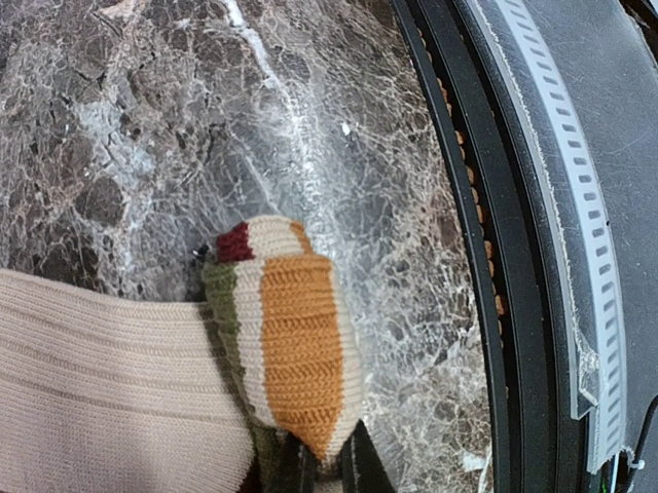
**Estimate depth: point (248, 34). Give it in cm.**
around 11.9 cm

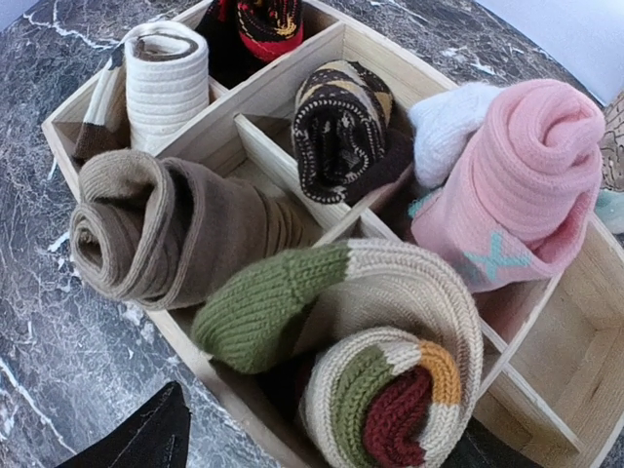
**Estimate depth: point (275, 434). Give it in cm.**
around 9.3 cm

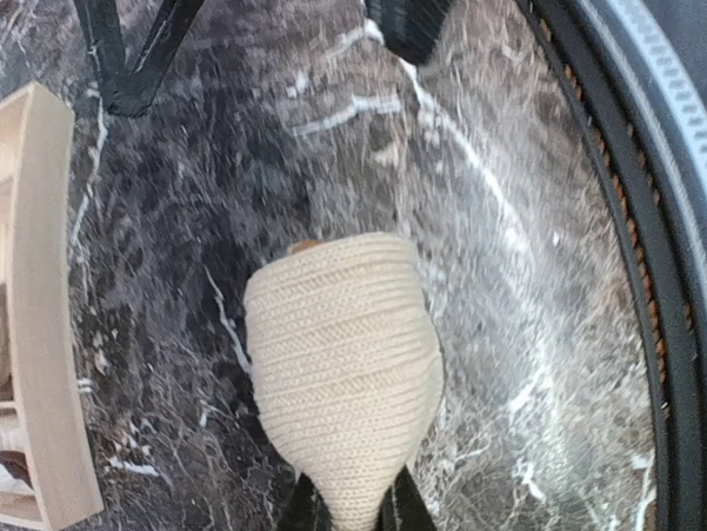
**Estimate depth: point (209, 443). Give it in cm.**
around 20.6 cm

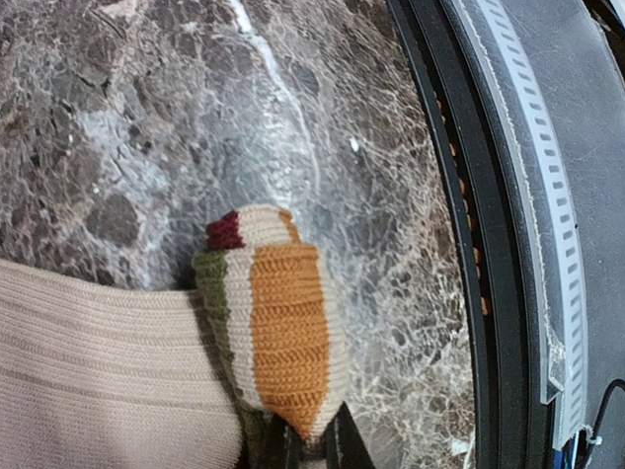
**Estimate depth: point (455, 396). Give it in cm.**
around 13.0 cm

